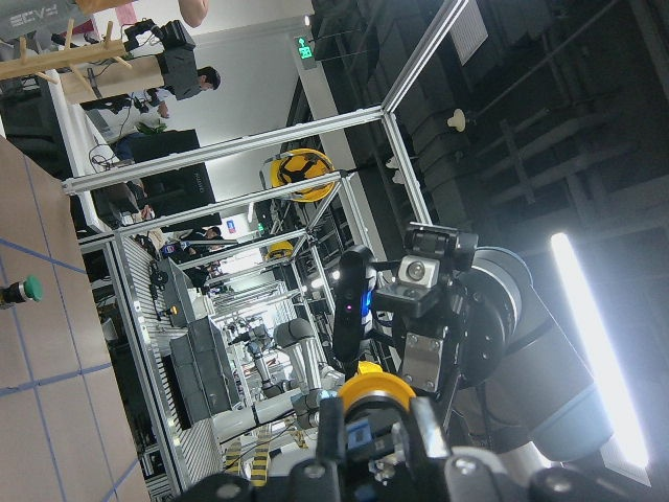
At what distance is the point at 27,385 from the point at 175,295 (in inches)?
59.89

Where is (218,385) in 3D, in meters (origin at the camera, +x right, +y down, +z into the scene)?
(-0.451, 0.504, 1.846)

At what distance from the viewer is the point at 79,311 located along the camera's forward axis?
3.520 feet

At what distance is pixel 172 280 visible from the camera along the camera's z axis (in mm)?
2258

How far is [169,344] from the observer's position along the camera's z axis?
187.2cm

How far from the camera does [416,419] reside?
13.4cm

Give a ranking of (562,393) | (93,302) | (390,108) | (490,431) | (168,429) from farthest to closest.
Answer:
(168,429) > (390,108) > (93,302) > (490,431) > (562,393)

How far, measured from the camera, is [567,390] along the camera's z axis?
15.78 inches

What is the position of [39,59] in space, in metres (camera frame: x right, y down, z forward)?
(-0.620, -0.404, 1.004)

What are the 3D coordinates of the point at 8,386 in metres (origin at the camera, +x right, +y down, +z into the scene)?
(-0.458, 0.186, 0.672)

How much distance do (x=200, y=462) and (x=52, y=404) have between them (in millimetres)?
1353

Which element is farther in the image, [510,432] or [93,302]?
[93,302]

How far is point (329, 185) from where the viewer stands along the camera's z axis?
2.186 metres

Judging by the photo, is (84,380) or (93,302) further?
(93,302)

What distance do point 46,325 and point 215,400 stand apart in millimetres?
1055

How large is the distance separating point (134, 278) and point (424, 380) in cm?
172.7

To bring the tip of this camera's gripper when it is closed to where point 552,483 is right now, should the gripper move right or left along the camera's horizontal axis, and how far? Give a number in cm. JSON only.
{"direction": "right", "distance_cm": 3.4}

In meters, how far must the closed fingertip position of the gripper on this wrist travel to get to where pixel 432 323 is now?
0.111

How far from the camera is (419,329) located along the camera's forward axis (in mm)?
266

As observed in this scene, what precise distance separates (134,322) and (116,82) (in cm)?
100.9

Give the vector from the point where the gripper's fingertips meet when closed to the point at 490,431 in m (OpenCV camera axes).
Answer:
(0.145, 0.125, 0.336)

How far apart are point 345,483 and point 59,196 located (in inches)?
50.20

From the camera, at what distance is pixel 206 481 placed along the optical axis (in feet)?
0.353

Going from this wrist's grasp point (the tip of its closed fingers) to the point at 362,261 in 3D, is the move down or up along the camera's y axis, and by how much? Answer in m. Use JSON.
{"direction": "up", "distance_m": 0.051}

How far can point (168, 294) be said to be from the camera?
2.221 m

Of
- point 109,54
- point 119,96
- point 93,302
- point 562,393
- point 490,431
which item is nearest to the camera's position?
point 562,393

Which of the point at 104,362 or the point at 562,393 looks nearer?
the point at 562,393
